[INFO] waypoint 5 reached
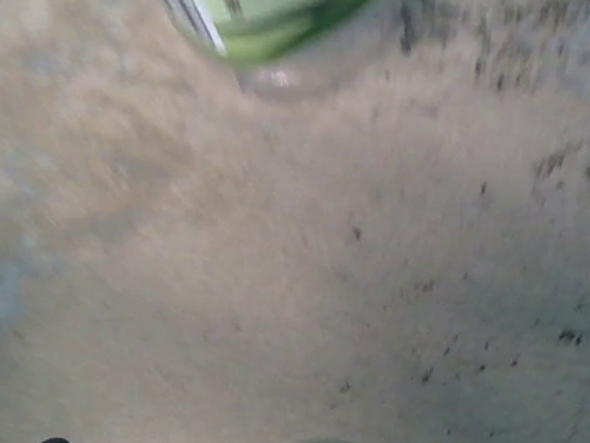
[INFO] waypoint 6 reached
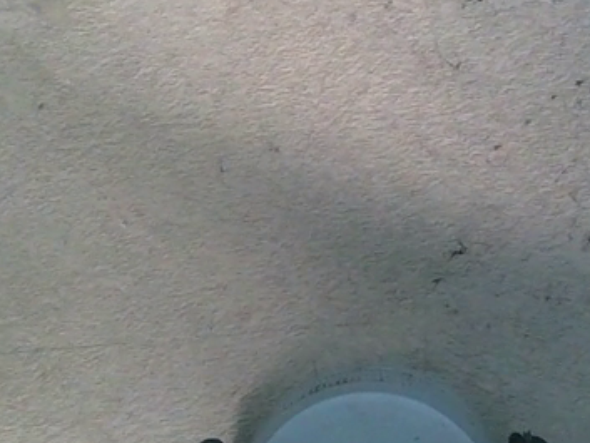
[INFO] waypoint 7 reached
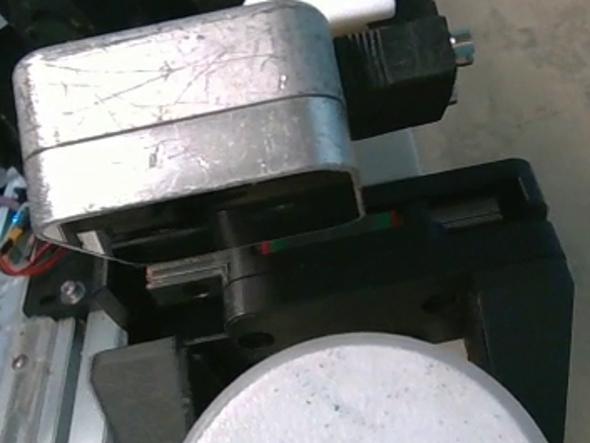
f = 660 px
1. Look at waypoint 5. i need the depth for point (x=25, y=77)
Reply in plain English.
Maybe 21.2cm.
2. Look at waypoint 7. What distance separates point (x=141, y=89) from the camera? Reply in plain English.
8.3cm, roughly.
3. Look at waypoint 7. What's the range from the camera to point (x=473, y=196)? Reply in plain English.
Around 14.4cm.
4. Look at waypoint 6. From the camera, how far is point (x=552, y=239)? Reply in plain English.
Its depth is about 9.8cm.
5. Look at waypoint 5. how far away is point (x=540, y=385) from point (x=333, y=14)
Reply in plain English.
The distance is about 10.4cm.
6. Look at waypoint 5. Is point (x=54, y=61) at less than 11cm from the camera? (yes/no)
no
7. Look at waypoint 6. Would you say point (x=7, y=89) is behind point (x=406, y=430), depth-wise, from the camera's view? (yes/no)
yes
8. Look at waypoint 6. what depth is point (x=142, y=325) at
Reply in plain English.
It's roughly 10.5cm from the lens.
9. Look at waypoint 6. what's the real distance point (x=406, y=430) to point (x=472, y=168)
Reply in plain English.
Estimated: 4.1cm.
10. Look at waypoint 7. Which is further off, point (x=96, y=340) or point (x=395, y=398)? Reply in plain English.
Probably point (x=96, y=340).
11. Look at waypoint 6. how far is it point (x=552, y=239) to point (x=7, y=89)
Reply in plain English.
Approximately 9.0cm.
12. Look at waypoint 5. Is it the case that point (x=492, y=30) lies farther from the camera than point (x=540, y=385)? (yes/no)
yes
